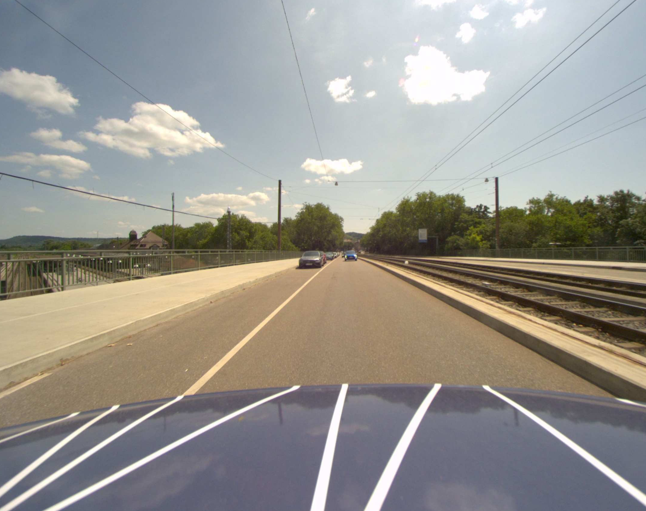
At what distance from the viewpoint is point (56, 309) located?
7.20 metres

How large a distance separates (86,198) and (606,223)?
2865 inches

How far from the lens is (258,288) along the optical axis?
1238 cm

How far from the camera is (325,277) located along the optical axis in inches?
606

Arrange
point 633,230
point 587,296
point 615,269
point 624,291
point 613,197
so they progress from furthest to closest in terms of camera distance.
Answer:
point 613,197, point 633,230, point 615,269, point 624,291, point 587,296

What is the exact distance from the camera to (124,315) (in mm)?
6617

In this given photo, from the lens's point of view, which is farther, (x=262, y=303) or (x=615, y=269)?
(x=615, y=269)

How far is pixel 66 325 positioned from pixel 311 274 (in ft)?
40.5

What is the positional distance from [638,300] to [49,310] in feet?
49.1

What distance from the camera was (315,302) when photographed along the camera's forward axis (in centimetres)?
848

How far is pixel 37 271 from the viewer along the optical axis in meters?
8.34

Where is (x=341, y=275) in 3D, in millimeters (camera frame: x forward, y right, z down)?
(16413, 1217, 1179)

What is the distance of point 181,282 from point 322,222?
6850cm

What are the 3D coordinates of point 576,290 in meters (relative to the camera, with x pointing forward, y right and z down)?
(7.67, 7.68, 1.05)

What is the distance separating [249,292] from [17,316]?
585cm

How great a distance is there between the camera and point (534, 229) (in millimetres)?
42074

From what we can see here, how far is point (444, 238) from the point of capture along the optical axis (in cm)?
6299

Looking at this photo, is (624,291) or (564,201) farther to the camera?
(564,201)

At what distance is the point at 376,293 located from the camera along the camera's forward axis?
32.3 feet

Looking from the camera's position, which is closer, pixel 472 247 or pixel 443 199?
pixel 472 247

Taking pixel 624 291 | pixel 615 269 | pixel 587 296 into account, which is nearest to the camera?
pixel 587 296

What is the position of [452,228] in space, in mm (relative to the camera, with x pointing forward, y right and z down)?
(61299, 30300, -6202)

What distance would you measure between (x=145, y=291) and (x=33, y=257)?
2809 mm
